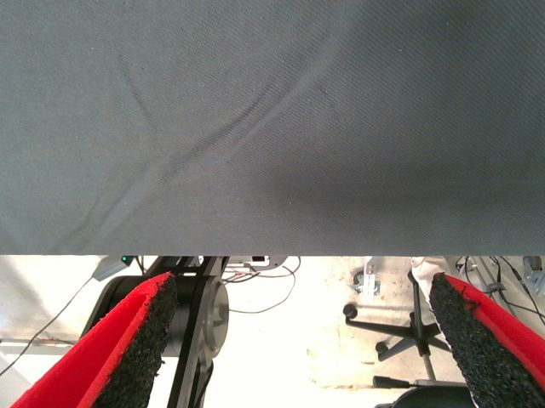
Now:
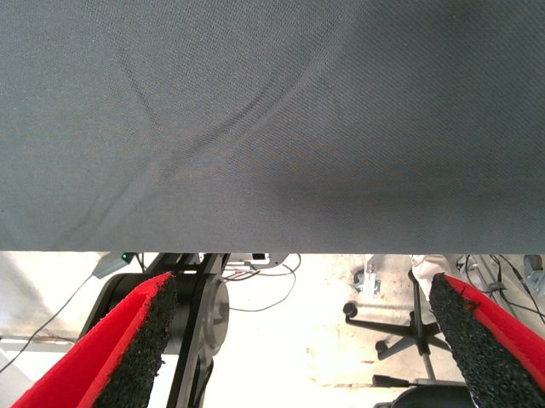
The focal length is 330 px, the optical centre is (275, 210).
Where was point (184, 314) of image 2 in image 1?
[184, 316]
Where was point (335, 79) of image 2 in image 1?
[331, 84]
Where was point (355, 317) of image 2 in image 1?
[355, 318]
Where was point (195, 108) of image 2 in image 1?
[193, 113]
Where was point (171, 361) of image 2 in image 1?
[171, 363]
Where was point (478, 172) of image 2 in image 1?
[473, 175]
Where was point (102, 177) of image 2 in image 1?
[102, 181]
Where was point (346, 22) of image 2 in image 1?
[341, 29]
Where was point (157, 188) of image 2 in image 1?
[157, 192]
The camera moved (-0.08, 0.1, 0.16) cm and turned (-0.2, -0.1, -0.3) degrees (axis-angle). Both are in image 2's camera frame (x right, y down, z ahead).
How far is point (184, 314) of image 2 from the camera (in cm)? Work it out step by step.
Match in image 1: (184, 316)
Lens distortion: small
Corrected for the turn = (184, 316) rotated by (0.2, 0.1, 0.3) degrees = (184, 314)
Parallax in x = 184 - 184 = 0 px, too small to triangulate
Depth: about 45.7 cm
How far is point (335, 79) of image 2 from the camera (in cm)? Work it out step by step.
Match in image 1: (331, 84)
Lens distortion: small
Corrected for the turn = (331, 84) rotated by (0.2, 0.1, 0.3) degrees = (332, 83)
Parallax in y = 83 - 79 = 4 px, too small to triangulate
Depth: about 12.2 cm
